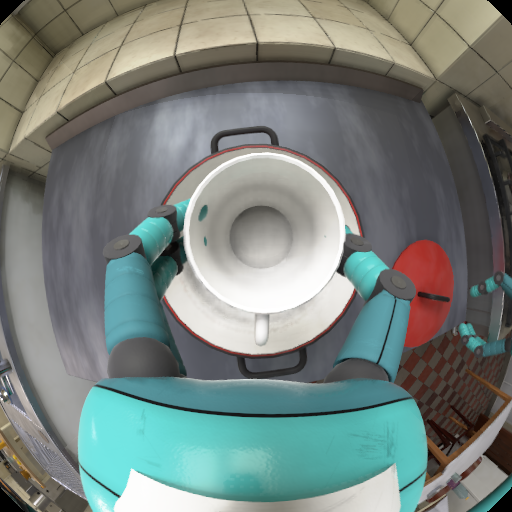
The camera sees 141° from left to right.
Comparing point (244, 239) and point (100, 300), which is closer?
point (244, 239)

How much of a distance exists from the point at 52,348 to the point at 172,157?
75.8 cm

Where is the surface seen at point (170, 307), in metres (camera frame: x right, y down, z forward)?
(-0.083, 0.050, 0.185)

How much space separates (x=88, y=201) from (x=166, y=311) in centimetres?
26.9

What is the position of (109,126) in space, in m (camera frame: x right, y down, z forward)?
(-0.315, -0.279, 0.307)

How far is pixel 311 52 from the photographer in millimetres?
256

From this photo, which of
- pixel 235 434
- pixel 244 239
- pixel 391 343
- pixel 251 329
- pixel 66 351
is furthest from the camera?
pixel 66 351

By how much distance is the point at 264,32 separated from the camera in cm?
23.1

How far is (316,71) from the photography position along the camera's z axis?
0.29 m

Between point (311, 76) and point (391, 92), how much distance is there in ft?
0.70

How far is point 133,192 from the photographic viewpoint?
306 millimetres

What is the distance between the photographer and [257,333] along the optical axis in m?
0.11

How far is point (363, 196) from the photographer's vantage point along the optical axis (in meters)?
0.31

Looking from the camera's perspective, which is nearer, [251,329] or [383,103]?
[251,329]

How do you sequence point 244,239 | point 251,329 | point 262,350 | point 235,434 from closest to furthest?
point 235,434, point 244,239, point 262,350, point 251,329

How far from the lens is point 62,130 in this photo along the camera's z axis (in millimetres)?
278

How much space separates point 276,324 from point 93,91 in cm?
56.6

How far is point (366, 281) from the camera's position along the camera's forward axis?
8.5cm

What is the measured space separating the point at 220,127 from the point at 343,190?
0.25 meters

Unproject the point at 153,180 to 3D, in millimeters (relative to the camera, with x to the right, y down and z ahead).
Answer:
(-174, -128, 307)

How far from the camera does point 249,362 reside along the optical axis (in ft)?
1.00

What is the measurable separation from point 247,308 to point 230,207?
8.2 centimetres

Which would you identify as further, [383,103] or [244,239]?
[383,103]
